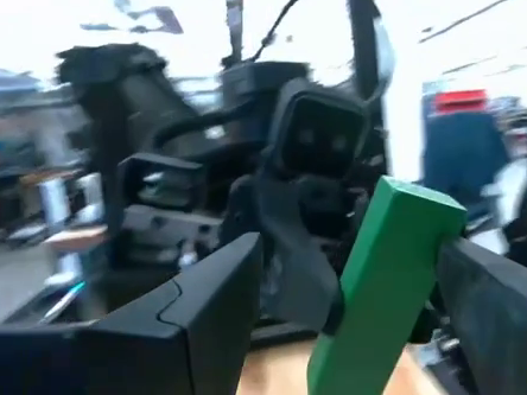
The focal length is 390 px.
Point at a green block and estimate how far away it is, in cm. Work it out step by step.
Position in the image: (416, 217)
Edge pixels: (340, 279), (419, 311)
Size in the image = √((419 - 340)² + (311 - 279)²) = 85 px
True size ≈ 2.5 cm
Distance from the camera = focal length × true size / size in the image = 390 × 2.5 / 85 = 11.5 cm
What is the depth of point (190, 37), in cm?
394.3
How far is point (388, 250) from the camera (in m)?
0.110
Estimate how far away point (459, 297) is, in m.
0.093
